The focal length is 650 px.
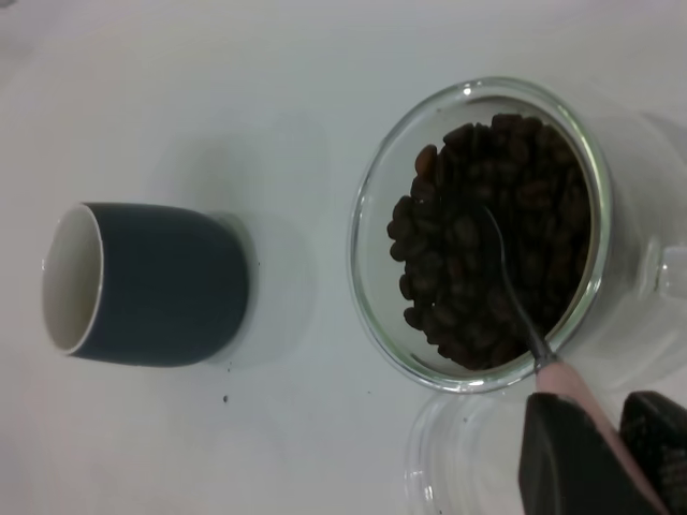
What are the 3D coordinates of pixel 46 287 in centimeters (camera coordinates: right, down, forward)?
(-16.6, 1.4, 37.5)

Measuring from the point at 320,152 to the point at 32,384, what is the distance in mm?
408

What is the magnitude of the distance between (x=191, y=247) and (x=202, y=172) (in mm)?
89

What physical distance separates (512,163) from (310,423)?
19.6 cm

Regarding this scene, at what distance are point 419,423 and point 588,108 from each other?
14.5 centimetres

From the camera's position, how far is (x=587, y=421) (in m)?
0.11

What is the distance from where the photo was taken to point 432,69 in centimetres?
29.8

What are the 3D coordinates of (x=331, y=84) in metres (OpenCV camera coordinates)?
(-0.004, -0.095, 0.346)

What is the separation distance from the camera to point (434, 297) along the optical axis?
19.5cm

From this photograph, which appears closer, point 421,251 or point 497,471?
point 421,251

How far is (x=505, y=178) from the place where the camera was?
0.18m

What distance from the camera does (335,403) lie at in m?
0.32

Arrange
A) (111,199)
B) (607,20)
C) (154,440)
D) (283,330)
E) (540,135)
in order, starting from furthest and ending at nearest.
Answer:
(111,199)
(154,440)
(283,330)
(607,20)
(540,135)

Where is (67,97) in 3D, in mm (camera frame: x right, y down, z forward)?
(-248, -153, 604)

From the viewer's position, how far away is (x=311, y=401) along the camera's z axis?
1.096ft

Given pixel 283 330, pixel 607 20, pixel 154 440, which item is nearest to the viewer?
pixel 607 20

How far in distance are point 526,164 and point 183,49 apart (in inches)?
13.59

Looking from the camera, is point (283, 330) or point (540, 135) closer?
point (540, 135)

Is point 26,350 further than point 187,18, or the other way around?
point 26,350

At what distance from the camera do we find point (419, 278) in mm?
197

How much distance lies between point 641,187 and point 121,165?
401 millimetres

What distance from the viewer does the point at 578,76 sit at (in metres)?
0.25

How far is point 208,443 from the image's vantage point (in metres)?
0.40
